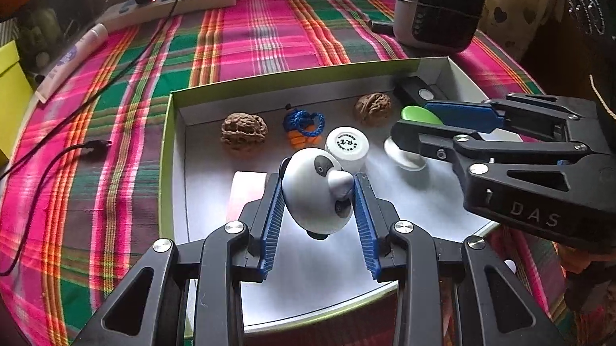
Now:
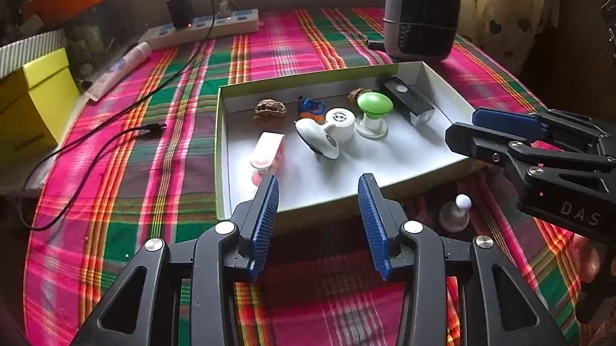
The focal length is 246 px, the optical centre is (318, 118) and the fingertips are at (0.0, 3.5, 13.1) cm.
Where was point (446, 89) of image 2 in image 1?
[474, 93]
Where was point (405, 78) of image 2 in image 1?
[425, 78]
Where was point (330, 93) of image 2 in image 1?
[328, 96]
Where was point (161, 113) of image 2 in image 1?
[106, 123]
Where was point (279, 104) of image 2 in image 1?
[257, 120]
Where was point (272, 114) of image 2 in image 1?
[246, 139]
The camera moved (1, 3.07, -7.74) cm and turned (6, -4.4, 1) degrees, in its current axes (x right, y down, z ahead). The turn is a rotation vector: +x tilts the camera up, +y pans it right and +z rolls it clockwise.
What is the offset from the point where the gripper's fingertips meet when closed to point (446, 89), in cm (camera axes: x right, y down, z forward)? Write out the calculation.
Same point in image 1: (474, 93)
Lens distortion: too large to triangulate
Depth ≈ 24.8 cm
Right of the camera ≈ 14.4 cm
Down from the camera ≈ -3.2 cm
Offset = (right, down, depth) - fingertips = (14.4, -3.2, 24.8) - (0.0, 3.5, 13.1) = (14.4, -6.7, 11.7) cm
Between the fingers? no
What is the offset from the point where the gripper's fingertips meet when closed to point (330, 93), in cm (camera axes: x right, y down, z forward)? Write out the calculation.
Same point in image 1: (328, 96)
Lens distortion: small
Corrected for the turn = (328, 96) rotated by (-6, 4.4, -1) degrees = (347, 121)
Disparity in y = 121 - 93 = 28 px
Pixels from centre = 121 - 118 = 3 px
Depth = (focal length · move down - pixels from centre · move ahead) / disparity = (246 · 3.07 - 3 · (-7.74)) / 28 = (755.22 - (-23.22)) / 28 = 778.44 / 28 = 27.8 cm
Right of the camera = (x - centre x) · depth / focal length = (330 - 318) · 27.8 / 246 = 1.4 cm
Down from the camera = (y - centre y) · depth / focal length = (93 - 118) · 27.8 / 246 = -2.8 cm
Offset = (right, down, depth) - fingertips = (1.4, -2.8, 27.8) - (0.0, 3.5, 13.1) = (1.4, -6.3, 14.7) cm
Between the fingers? no
